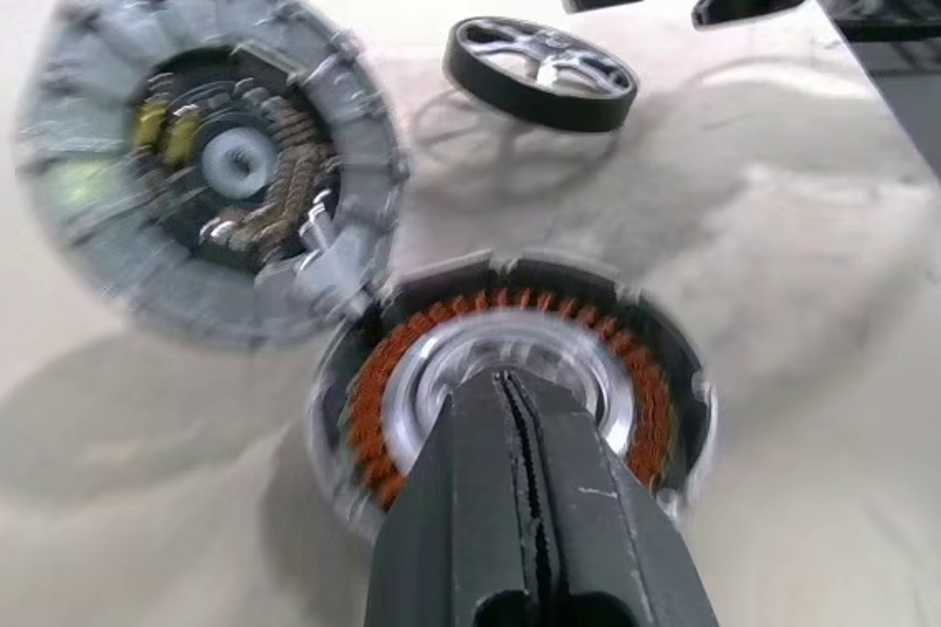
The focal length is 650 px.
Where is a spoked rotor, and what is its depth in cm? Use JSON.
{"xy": [539, 73], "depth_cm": 26.2}
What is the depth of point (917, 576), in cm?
14.3
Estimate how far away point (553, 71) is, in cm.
26.6
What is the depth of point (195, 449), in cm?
18.2
